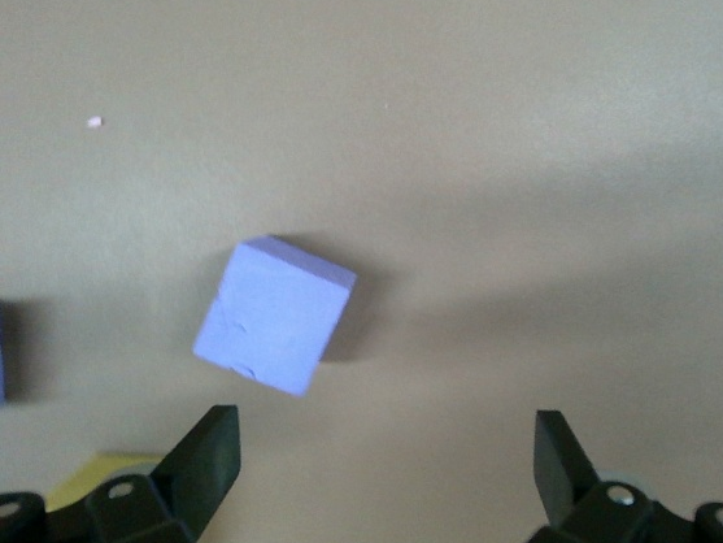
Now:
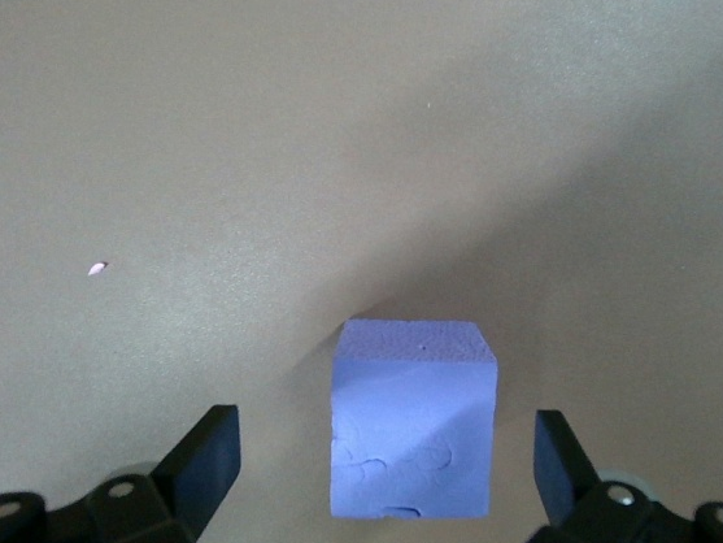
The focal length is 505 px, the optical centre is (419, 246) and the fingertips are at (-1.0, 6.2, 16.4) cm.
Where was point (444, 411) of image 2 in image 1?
[300, 310]
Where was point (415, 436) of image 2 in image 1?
[273, 319]
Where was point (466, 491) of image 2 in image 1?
[294, 371]
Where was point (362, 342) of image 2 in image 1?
[266, 244]
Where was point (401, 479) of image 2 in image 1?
[251, 346]
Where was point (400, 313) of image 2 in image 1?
[305, 245]
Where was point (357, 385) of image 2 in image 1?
[248, 267]
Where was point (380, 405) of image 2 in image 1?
[258, 288]
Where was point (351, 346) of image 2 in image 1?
[256, 243]
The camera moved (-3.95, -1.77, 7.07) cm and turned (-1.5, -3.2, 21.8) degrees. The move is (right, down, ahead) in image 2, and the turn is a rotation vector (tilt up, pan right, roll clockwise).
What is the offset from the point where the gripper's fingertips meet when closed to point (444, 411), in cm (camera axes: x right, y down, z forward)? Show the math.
Match in image 1: (300, 310)
Lens distortion: small
Without the rotation = (300, 310) rotated by (1.5, 3.2, -21.8) degrees = (358, 330)
Shift in x = 358 − 444 = -86 px
Pixels from centre = 358 − 419 = -61 px
Depth = (focal length × move right − pixels from centre × move ahead) ÷ shift = (505 × (-3.95) − (-61) × 7.07) ÷ (-86) = (-1994.75 − (-431.27)) ÷ (-86) = -1563.48 ÷ (-86) = 18.2 cm
Right of the camera = (x − centre x) × depth ÷ focal length = (444 − 419) × 18.2 ÷ 505 = 0.9 cm
Down from the camera = (y − centre y) × depth ÷ focal length = (411 − 246) × 18.2 ÷ 505 = 5.9 cm
Offset = (right, down, depth) − fingertips = (0.9, 5.9, 18.2) − (-1.0, 6.2, 16.4) = (1.9, -0.3, 1.8) cm
Between the fingers? no
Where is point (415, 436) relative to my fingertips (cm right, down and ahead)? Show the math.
Match in image 1: (273, 319)
Lens distortion: small
Without the rotation = (273, 319) rotated by (1.5, 3.2, -21.8) degrees = (337, 348)
Shift in y = 348 − 436 = -88 px
Pixels from centre = 348 − 246 = 102 px
Depth = (focal length × move down − pixels from centre × move ahead) ÷ shift = (505 × (-1.77) − 102 × 7.07) ÷ (-88) = (-893.85 − 721.14) ÷ (-88) = -1614.99 ÷ (-88) = 18.4 cm
Right of the camera = (x − centre x) × depth ÷ focal length = (415 − 419) × 18.4 ÷ 505 = -0.1 cm
Down from the camera = (y − centre y) × depth ÷ focal length = (436 − 246) × 18.4 ÷ 505 = 6.9 cm
Offset = (right, down, depth) − fingertips = (-0.1, 6.9, 18.4) − (-1.0, 6.2, 16.4) = (0.9, 0.7, 2.0) cm
Between the fingers? no
